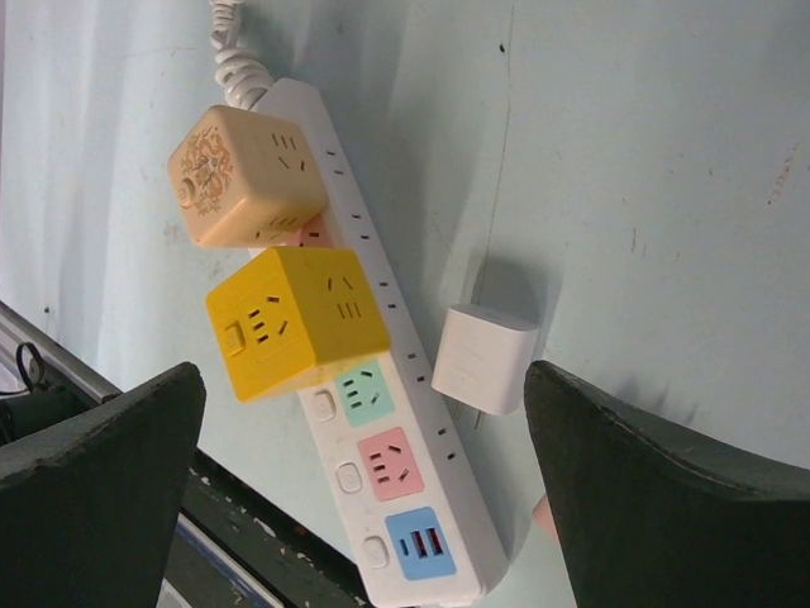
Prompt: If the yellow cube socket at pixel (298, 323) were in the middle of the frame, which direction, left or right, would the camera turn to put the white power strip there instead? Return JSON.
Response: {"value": "right"}

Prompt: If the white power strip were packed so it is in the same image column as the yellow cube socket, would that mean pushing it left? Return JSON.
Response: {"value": "yes"}

